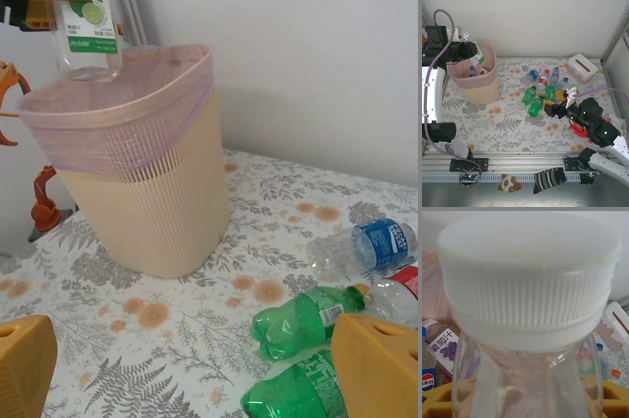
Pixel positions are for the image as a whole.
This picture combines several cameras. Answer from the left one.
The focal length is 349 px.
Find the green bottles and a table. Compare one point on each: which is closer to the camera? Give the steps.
Green bottles: pixel (302, 321), depth ≈ 39.2 cm
Table: pixel (173, 347), depth ≈ 46.7 cm
Depths: 39.2 < 46.7
Closer to the camera: green bottles
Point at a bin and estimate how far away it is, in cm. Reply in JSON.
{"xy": [163, 206], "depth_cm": 47.0}
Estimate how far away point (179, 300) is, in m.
0.53
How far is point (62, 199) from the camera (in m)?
0.85
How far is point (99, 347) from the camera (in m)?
0.49
